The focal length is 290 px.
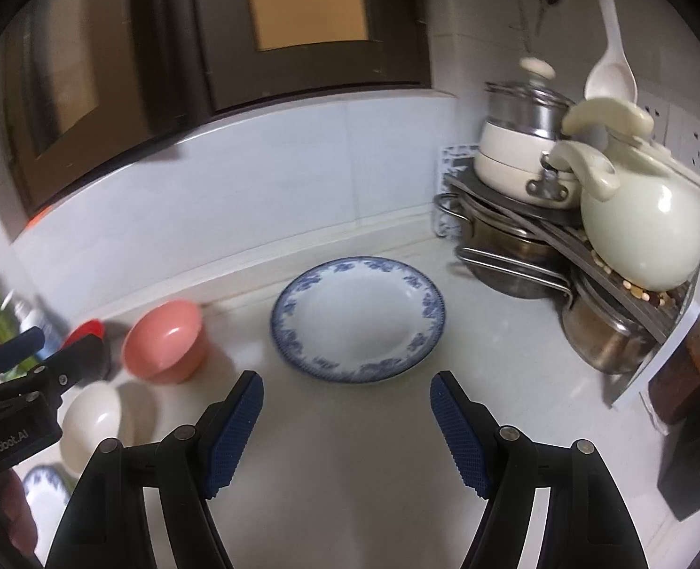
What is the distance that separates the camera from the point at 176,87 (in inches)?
10.04

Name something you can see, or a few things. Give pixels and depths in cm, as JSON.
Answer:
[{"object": "pot rack", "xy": [577, 253], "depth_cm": 21.4}]

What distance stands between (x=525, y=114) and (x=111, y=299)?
0.612 meters

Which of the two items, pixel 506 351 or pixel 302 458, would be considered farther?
pixel 506 351

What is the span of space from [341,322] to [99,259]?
1.168ft

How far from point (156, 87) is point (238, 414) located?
0.340m

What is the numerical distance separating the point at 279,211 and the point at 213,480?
347 millimetres

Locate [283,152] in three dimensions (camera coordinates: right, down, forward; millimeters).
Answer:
(-80, -162, 321)

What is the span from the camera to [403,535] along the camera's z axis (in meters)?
0.158

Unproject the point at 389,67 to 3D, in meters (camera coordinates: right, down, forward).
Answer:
(0.059, -0.325, 0.340)

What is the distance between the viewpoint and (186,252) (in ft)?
1.145

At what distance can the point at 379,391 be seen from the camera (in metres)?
0.267

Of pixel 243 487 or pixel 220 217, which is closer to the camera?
pixel 243 487

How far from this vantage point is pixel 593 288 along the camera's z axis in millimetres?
217

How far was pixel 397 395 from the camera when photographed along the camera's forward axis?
26.2cm

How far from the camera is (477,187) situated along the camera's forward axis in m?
0.327

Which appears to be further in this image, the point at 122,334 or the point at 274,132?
the point at 122,334

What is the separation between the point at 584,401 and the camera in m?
0.211
